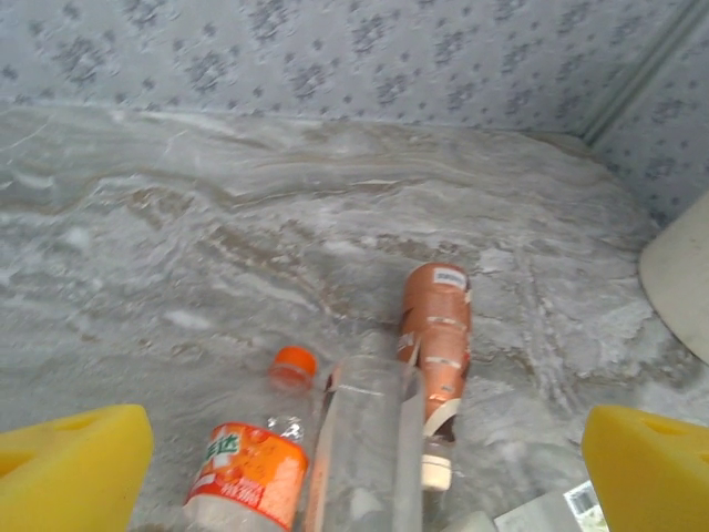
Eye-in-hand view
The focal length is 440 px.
In a frame centered on the white label near (x=444, y=276) with image x pointing right, is the x coordinate of the orange label near (x=255, y=468) negative or positive?
1) positive
2) negative

2) negative

If you listed the objects in the order a Hebrew reader scans a line, which comes first, the white label near (x=444, y=276) or the orange label near (x=255, y=468)?
1) the orange label
2) the white label

2) the white label

